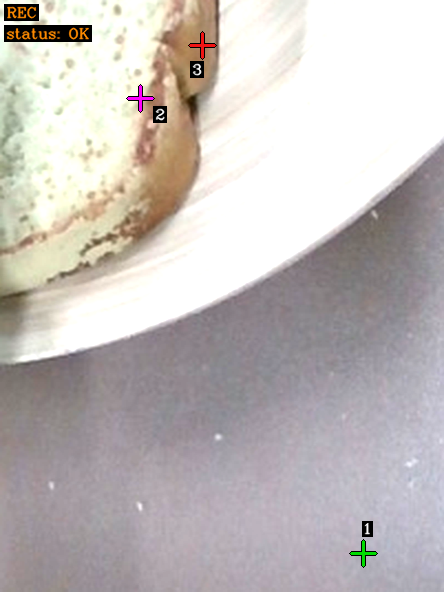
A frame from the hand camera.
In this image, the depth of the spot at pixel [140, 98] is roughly 17.2 centimeters.
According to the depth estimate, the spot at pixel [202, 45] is 18.2 centimeters from the camera.
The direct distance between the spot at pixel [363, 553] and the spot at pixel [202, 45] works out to 12.4 centimeters.
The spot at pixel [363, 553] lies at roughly 20.7 centimeters from the camera.
